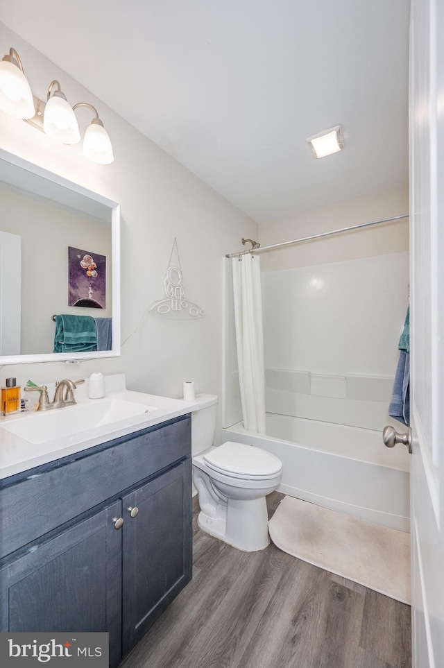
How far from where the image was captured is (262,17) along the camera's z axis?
1136mm

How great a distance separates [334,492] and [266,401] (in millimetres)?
1172

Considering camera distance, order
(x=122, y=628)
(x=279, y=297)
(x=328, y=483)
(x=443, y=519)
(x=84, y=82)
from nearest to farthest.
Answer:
(x=443, y=519) → (x=122, y=628) → (x=84, y=82) → (x=328, y=483) → (x=279, y=297)

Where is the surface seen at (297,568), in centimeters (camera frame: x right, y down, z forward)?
(40, 123, 150)

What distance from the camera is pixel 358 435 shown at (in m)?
2.42

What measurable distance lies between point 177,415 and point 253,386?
133 cm

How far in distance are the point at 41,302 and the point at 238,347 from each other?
5.26ft

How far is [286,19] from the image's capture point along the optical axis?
3.76 feet

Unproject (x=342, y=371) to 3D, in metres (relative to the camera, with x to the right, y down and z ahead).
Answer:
(1.11, 0.35, 2.63)

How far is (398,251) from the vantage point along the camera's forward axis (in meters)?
2.40

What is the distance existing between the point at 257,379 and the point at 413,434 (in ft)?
5.71

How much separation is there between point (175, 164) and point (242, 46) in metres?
0.87

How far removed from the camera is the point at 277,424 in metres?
2.88

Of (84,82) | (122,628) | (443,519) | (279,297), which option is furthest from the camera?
(279,297)

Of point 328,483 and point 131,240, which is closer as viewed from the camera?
point 131,240

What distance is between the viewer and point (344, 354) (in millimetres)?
2627

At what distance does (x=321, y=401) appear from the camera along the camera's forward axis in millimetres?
2719

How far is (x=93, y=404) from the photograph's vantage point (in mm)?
1300

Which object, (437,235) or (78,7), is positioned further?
(78,7)

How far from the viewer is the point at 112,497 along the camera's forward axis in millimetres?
944

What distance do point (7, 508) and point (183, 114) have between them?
1938 mm

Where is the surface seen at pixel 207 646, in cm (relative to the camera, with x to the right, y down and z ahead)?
(-6, 122, 111)

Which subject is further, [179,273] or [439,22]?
[179,273]
